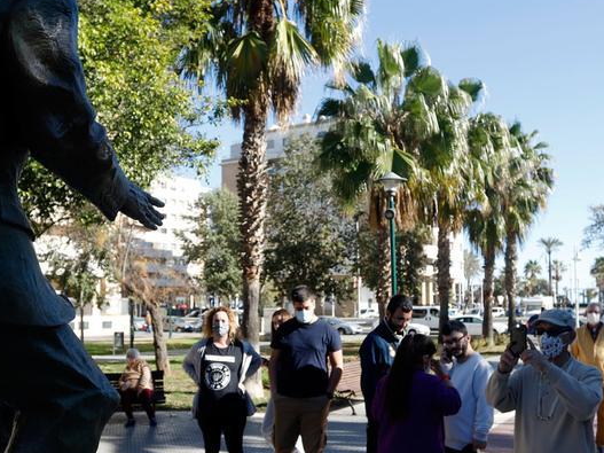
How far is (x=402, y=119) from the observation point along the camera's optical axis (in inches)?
757

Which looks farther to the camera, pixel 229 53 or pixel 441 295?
pixel 441 295

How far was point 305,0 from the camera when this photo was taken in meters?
15.5

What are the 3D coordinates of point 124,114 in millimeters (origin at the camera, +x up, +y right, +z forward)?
(1808, -2887, 12239)

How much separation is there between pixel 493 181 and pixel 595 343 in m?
19.6

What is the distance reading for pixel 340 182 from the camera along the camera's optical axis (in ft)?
61.4

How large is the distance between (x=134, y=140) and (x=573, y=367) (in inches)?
387

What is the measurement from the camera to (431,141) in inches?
759

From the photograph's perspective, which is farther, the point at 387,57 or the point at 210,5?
the point at 387,57

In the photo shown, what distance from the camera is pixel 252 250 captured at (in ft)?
50.1

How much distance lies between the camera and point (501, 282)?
5944 cm

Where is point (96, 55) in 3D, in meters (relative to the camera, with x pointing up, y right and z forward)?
(2.67, -3.23, 11.90)

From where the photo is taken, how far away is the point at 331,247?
33.0 metres

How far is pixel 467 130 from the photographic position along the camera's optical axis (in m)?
23.6

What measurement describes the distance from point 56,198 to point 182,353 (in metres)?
15.9

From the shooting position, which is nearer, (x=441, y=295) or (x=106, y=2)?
(x=106, y=2)

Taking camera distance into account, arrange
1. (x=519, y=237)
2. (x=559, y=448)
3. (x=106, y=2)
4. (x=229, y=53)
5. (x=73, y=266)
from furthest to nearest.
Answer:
(x=519, y=237), (x=73, y=266), (x=229, y=53), (x=106, y=2), (x=559, y=448)

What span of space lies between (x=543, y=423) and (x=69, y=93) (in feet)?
9.66

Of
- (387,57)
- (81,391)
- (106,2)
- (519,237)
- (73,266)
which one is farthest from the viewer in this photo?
(519,237)

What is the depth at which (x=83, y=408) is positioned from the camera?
7.38ft

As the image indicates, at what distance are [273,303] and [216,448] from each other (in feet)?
149

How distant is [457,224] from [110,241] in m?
11.0

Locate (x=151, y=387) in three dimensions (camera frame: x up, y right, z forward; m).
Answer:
(-2.68, -2.51, 12.29)
